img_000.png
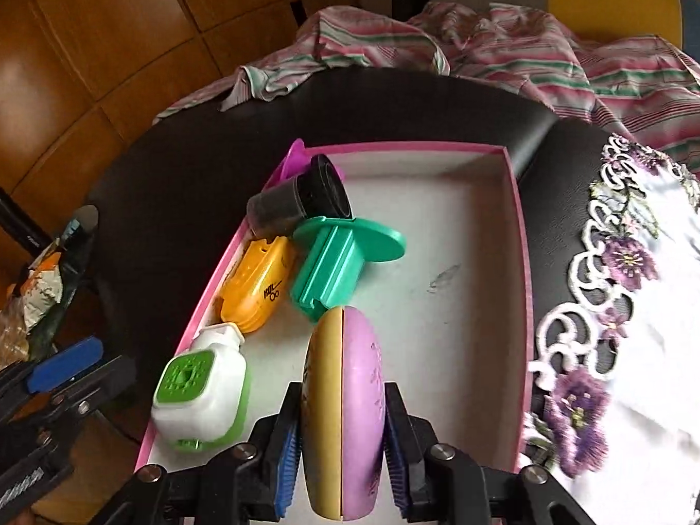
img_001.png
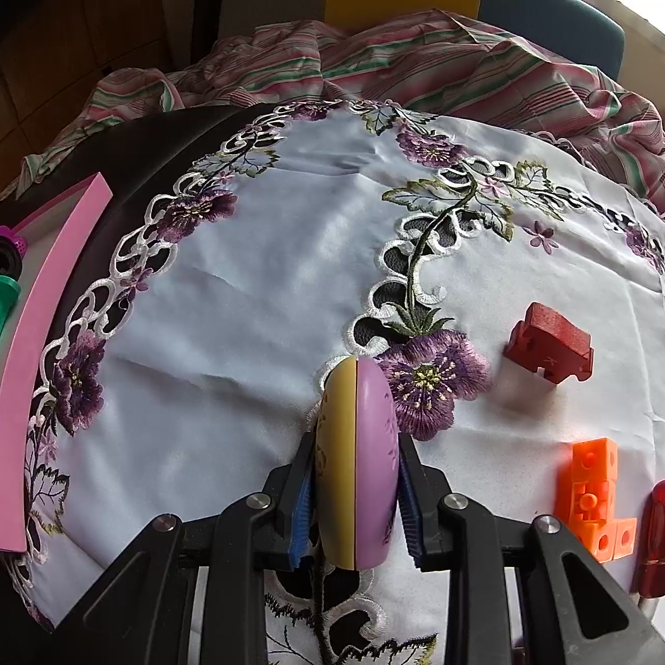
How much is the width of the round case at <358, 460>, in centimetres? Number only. 2.6
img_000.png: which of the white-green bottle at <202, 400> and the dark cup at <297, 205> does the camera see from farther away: dark cup
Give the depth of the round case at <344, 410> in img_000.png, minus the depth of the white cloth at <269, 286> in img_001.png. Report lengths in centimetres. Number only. -6.9
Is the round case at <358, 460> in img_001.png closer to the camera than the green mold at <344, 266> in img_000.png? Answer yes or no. yes
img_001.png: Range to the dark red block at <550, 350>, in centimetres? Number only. 12.7
